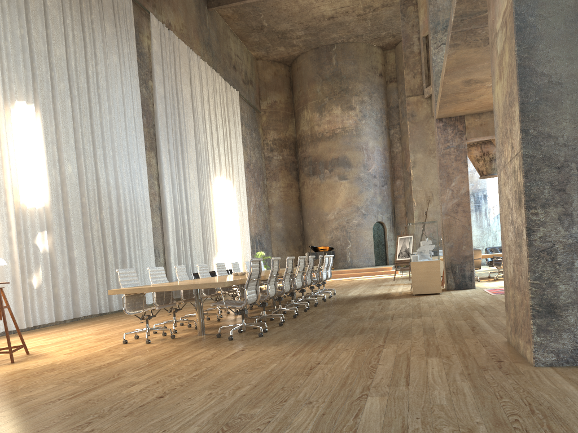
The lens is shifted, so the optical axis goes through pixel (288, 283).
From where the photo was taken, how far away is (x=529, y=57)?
11.9ft

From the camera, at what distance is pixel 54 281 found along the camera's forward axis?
1018 cm

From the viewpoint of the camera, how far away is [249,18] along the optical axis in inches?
845

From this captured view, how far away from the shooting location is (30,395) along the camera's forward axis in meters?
4.13

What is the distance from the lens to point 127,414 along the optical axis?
3.34m

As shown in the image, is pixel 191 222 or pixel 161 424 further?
pixel 191 222

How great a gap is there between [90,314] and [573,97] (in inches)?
405

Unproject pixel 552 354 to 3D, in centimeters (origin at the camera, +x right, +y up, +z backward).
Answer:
(198, -53, -373)

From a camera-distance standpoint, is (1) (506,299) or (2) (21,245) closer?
(1) (506,299)

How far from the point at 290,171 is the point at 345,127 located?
380cm

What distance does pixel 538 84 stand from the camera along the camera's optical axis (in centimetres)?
364

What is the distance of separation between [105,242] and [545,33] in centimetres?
1041

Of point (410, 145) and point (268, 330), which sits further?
point (410, 145)

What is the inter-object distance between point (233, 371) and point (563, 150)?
3166 millimetres

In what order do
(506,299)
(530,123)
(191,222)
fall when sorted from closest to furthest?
(530,123), (506,299), (191,222)

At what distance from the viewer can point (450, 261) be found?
11.2m

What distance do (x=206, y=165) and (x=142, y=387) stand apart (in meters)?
15.1

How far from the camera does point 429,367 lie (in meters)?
4.01

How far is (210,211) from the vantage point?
18225 millimetres

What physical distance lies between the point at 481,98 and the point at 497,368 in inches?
303

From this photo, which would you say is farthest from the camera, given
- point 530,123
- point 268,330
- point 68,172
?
point 68,172

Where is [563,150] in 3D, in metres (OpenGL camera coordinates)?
(2.00, 0.97, -3.62)

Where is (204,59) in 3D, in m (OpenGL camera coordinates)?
(-3.26, 8.60, -19.02)
